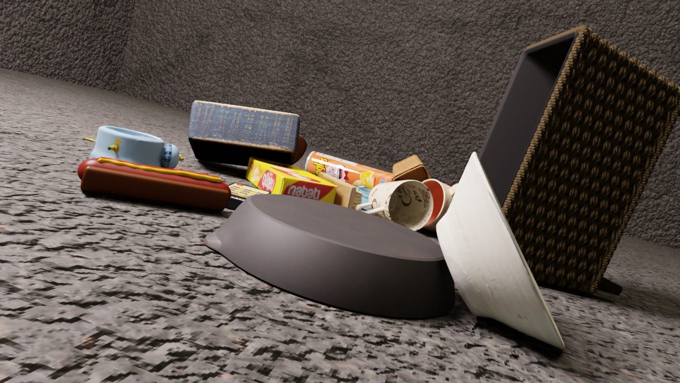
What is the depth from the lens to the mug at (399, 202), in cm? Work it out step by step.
Edge pixels: (371, 189), (432, 212)
True size across the view ~ 10.6 cm
Size in the image = sqrt((432 - 371)**2 + (212 - 189)**2) = 65 px
Focal length ~ 490 px
Distance = focal length * true size / size in the image = 490 * 10.6 / 65 = 79.9 cm
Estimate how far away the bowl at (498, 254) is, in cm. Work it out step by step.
Edge pixels: (473, 152), (563, 348)
True size across the view ~ 18.8 cm
Size in the image = sqrt((563 - 473)**2 + (348 - 152)**2) = 216 px
Distance = focal length * true size / size in the image = 490 * 18.8 / 216 = 42.6 cm
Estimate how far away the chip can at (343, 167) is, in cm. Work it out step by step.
Edge pixels: (307, 157), (390, 181)
True size across the view ~ 20.5 cm
Size in the image = sqrt((390 - 307)**2 + (181 - 157)**2) = 86 px
Distance = focal length * true size / size in the image = 490 * 20.5 / 86 = 116.8 cm
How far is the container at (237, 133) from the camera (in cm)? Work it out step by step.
Edge pixels: (188, 128), (297, 142)
True size across the view ~ 20.2 cm
Size in the image = sqrt((297 - 188)**2 + (142 - 128)**2) = 110 px
Distance = focal length * true size / size in the image = 490 * 20.2 / 110 = 90.0 cm
